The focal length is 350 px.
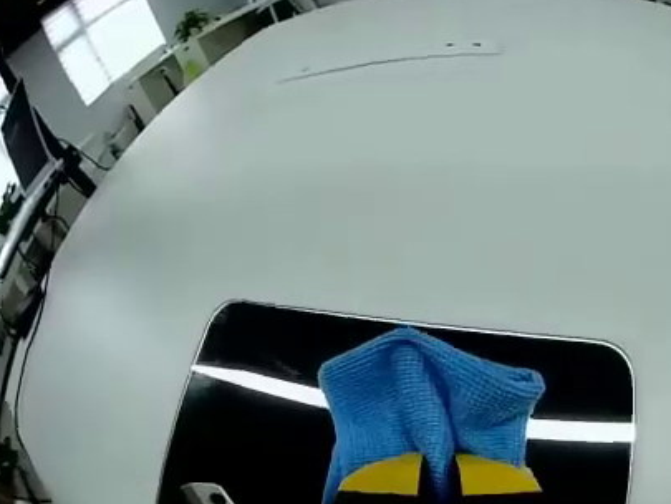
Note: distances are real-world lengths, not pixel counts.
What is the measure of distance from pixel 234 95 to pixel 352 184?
1.162 feet

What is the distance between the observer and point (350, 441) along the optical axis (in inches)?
4.24

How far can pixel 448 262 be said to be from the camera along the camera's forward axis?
0.576ft

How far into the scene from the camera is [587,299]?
134 millimetres

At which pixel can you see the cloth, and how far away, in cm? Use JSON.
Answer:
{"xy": [423, 403], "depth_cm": 9.9}

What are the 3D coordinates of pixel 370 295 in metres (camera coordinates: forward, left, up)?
(0.180, -0.018, -0.023)

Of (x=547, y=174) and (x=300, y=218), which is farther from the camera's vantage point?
(x=300, y=218)

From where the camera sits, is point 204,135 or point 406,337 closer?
point 406,337

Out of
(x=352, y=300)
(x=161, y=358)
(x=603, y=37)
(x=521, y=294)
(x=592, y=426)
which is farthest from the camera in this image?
(x=603, y=37)

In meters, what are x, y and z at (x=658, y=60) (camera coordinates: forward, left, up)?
(0.252, -0.381, 0.279)

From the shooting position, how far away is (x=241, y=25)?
3.38m

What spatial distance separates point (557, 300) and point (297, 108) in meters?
0.32

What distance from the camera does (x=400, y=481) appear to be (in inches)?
3.15

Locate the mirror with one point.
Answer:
[255, 408]

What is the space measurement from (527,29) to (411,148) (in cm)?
32.8

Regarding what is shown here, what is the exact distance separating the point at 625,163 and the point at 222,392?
0.29 meters

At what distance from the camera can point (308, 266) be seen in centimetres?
21.0

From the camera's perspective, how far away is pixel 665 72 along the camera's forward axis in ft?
0.76

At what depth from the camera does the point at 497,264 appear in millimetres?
164
